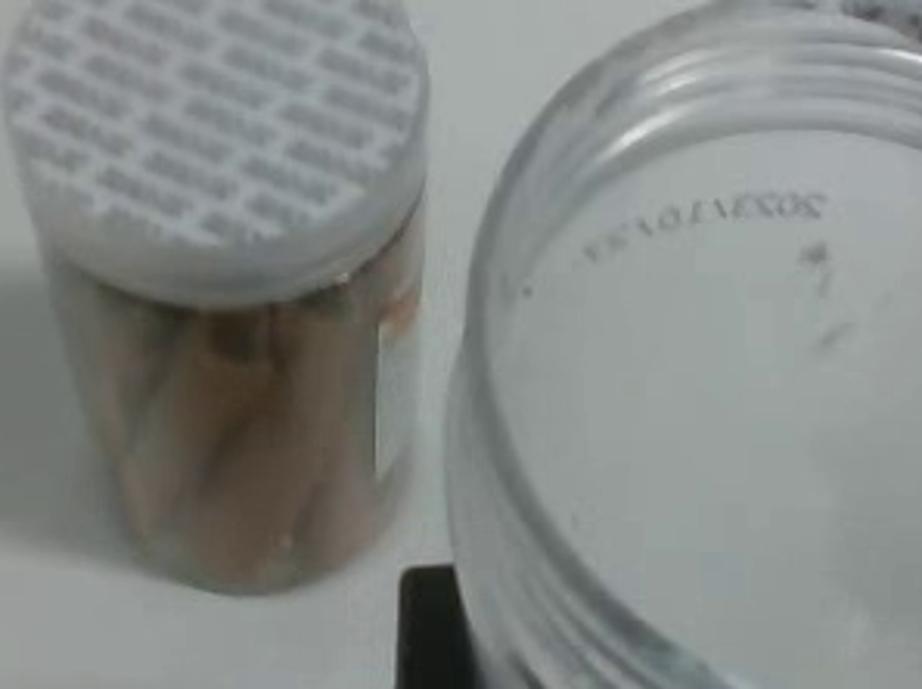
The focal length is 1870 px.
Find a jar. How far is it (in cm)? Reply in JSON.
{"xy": [215, 82], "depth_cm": 28.2}
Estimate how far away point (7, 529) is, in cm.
37.3
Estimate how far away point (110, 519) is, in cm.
37.4
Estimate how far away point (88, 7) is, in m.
0.287
